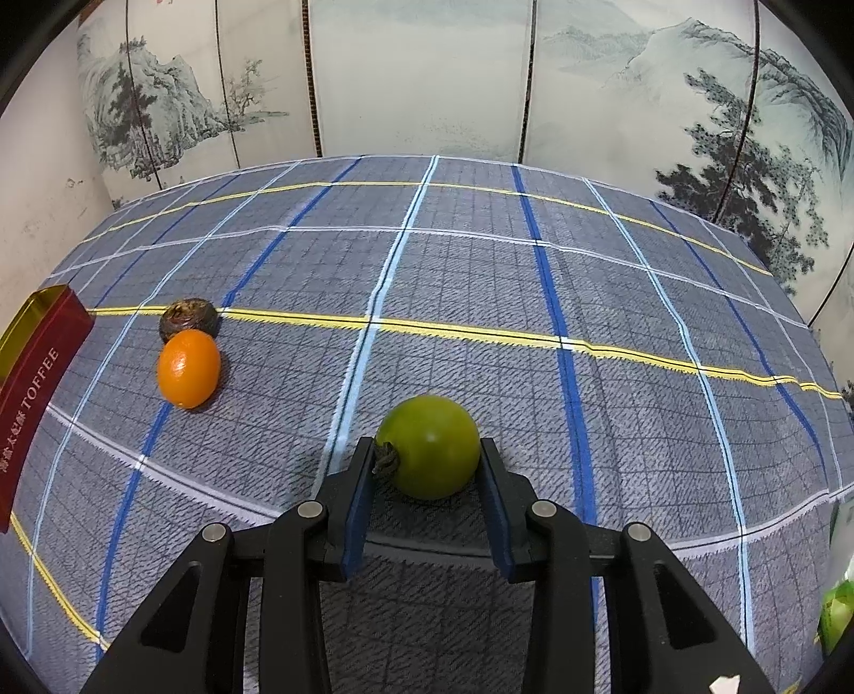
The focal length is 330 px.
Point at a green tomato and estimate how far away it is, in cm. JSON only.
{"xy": [434, 437], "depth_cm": 9.9}
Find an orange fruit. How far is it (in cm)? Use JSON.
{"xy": [188, 367], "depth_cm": 12.4}
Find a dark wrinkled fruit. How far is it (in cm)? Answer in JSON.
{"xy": [188, 314], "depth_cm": 15.2}
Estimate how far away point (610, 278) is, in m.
0.21
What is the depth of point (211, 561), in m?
0.05
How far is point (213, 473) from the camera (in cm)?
11.9
